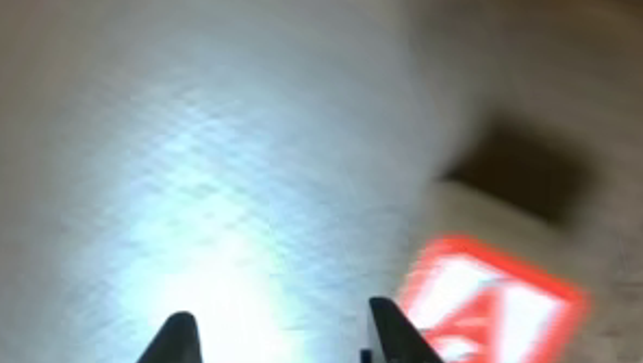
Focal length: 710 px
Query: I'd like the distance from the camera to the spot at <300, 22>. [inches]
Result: ~6in
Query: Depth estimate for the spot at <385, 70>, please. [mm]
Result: ~158mm
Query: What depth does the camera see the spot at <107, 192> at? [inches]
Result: ~7in
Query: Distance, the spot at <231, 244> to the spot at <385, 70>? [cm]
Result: ~6cm
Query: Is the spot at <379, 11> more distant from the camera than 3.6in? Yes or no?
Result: Yes
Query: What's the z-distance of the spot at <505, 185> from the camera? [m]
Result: ~0.16m
